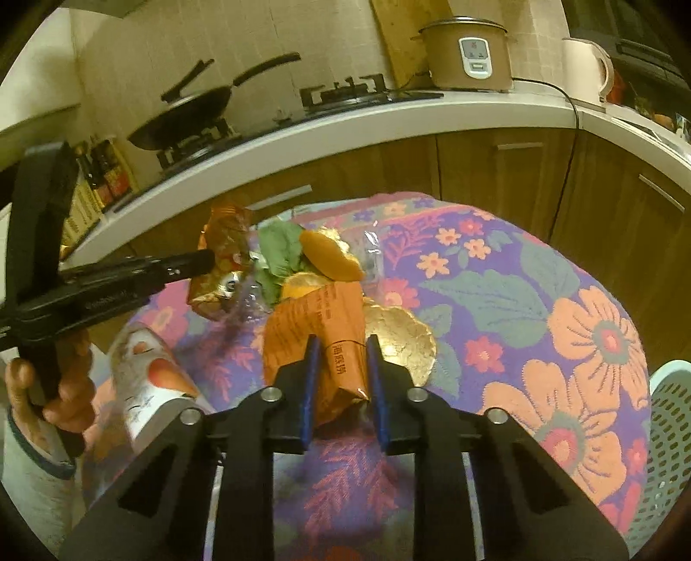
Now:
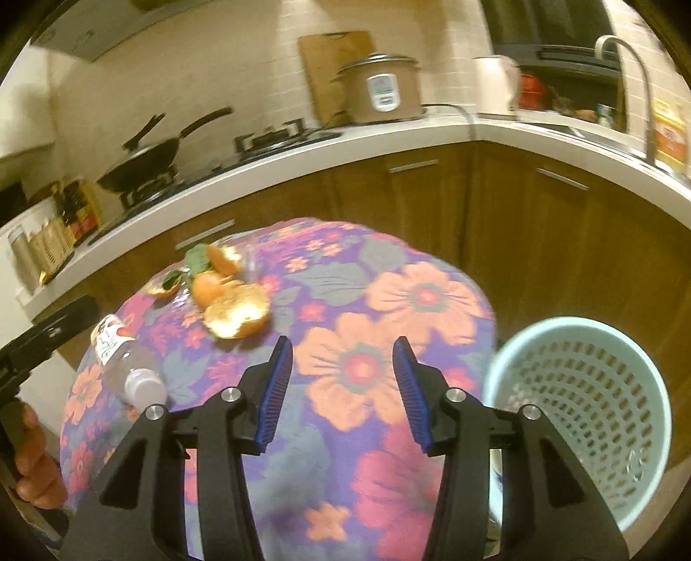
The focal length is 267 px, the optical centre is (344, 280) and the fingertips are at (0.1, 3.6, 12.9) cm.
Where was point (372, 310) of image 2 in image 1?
[561, 358]
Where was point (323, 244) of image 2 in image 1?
[461, 238]
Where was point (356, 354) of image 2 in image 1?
[555, 428]
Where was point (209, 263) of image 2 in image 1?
[301, 256]
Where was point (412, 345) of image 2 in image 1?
[610, 412]
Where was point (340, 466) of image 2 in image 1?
out of view
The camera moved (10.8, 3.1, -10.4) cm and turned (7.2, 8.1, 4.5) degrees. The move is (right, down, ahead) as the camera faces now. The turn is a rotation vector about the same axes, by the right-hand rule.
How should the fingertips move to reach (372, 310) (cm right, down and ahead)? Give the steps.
Match in image 1: (561, 358)
Lens distortion: too large to triangulate
Depth by eye ~ 24.7 cm
Right of the camera = (x - centre x) * depth / focal length = (372 - 344) * 24.7 / 267 = 2.6 cm
Down from the camera = (y - centre y) * depth / focal length = (310 - 280) * 24.7 / 267 = 2.8 cm
Offset = (right, down, depth) - fingertips = (2.6, 2.8, 24.7) - (0.1, 3.6, 12.9) = (2.5, -0.8, 11.8) cm
Between the fingers? no
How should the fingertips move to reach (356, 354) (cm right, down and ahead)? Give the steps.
Match in image 1: (555, 428)
Lens distortion: too large to triangulate
Depth by eye ~ 21.1 cm
Right of the camera ~ 1.0 cm
Down from the camera ~ 6.0 cm
Offset = (right, down, depth) - fingertips = (1.0, 6.0, 21.1) - (0.1, 3.6, 12.9) = (0.9, 2.4, 8.2) cm
Between the fingers? no
